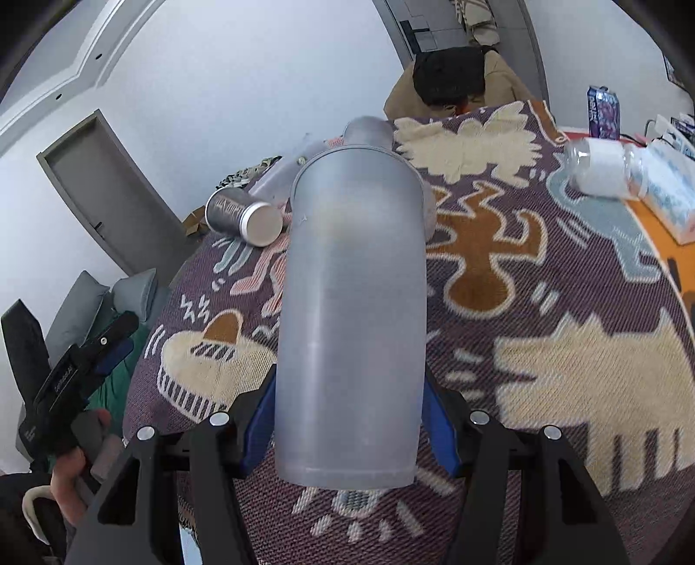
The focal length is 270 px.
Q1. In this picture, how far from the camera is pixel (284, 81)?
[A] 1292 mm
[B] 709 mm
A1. [A]

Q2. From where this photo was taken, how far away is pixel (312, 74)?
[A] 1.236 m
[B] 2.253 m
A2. [A]

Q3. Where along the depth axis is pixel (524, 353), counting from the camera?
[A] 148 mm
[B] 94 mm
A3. [A]

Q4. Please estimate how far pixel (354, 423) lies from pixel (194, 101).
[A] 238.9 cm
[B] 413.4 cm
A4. [A]

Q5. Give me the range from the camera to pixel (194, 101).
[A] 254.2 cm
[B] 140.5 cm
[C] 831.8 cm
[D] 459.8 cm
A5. [B]

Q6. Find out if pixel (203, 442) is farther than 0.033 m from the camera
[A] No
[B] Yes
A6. [B]

